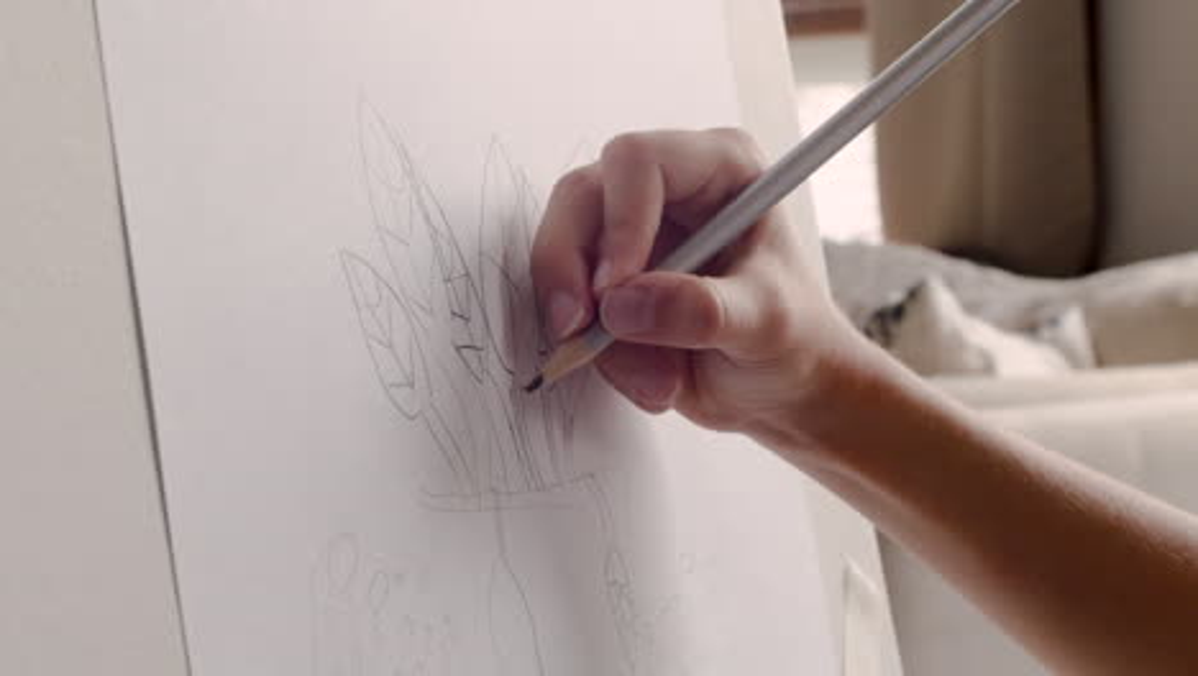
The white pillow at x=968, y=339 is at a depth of 4.13 metres.
